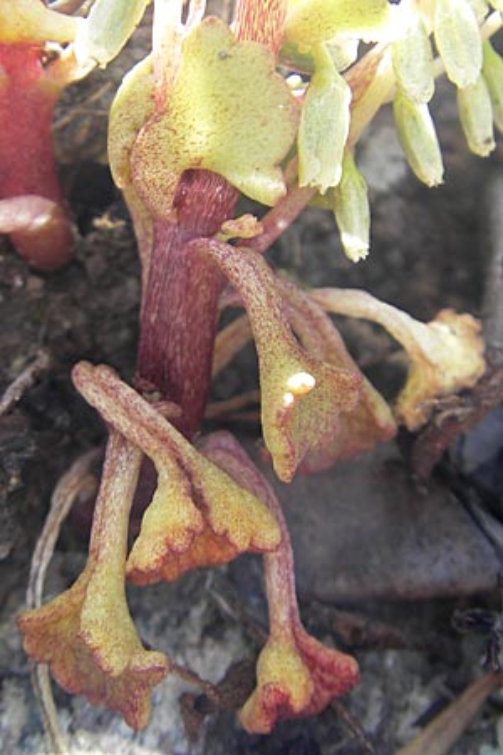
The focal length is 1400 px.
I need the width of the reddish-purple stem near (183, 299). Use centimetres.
0.5 cm.
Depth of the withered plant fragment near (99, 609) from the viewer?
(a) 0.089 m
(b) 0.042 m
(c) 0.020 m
a
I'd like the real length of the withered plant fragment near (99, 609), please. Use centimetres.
1.8 cm.
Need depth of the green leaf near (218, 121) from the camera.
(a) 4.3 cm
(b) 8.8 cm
b
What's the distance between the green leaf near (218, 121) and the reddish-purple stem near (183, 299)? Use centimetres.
1.4 cm.
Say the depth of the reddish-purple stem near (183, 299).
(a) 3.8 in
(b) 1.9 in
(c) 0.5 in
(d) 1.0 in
a
